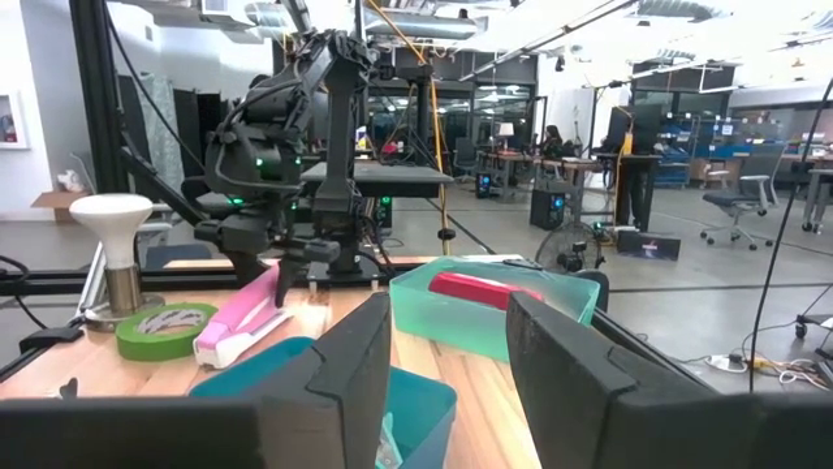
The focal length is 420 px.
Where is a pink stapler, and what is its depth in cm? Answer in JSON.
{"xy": [247, 318], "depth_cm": 51.9}
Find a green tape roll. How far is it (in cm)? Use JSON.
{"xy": [146, 345], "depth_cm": 48.7}
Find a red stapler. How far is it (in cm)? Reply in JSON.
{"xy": [466, 287], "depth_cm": 58.1}
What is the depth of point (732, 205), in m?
4.096
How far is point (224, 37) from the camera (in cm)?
507.0
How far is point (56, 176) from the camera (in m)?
4.173
